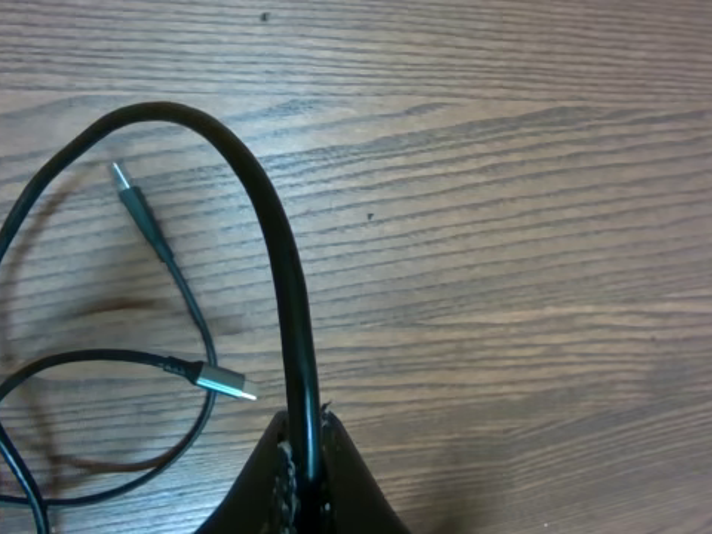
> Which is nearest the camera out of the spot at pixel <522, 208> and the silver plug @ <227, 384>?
silver plug @ <227, 384>
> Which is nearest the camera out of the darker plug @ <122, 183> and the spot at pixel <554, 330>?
darker plug @ <122, 183>
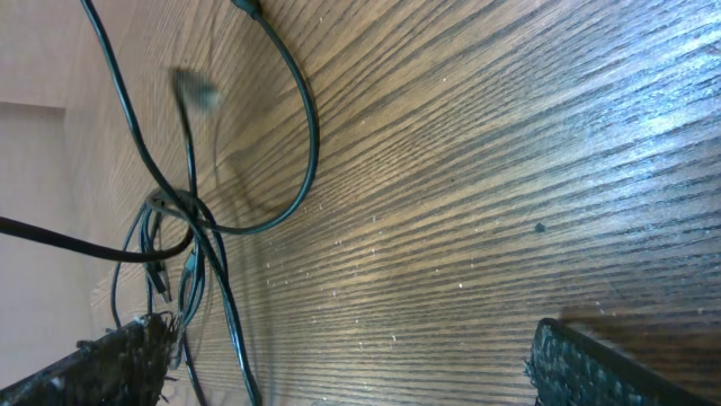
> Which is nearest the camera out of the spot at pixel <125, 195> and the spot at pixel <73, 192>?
spot at pixel <125, 195>
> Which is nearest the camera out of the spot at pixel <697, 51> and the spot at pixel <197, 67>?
spot at pixel <697, 51>
